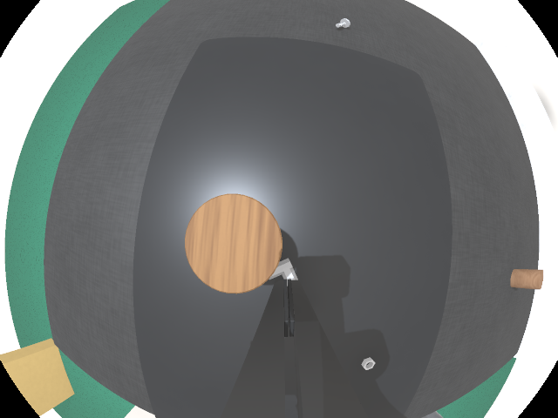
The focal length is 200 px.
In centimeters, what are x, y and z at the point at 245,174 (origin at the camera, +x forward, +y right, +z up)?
(13.9, -2.4, 2.5)

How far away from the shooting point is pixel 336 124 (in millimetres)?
149

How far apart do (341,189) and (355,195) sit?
12 mm

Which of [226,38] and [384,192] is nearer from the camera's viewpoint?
[384,192]

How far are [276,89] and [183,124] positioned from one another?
87 millimetres

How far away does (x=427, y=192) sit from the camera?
14.2 centimetres

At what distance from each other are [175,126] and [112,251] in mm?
123

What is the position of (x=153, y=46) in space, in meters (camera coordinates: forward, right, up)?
(0.167, -0.175, 0.226)

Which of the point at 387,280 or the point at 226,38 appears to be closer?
the point at 387,280

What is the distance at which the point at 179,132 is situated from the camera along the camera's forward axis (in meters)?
0.144

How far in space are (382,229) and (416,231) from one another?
3.6 centimetres

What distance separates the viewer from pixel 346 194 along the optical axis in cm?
13.9

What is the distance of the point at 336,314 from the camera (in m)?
0.125

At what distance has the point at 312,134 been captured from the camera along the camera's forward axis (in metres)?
0.146

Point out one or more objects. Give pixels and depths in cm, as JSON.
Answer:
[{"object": "cylinder", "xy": [233, 243], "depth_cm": 7.2}, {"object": "nut", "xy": [368, 366], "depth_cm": 11.5}, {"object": "bolt", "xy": [343, 23], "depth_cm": 16.9}]

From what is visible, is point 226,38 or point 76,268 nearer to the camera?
point 76,268

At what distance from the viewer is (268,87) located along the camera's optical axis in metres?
0.153

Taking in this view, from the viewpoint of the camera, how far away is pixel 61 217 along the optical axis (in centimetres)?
12.7
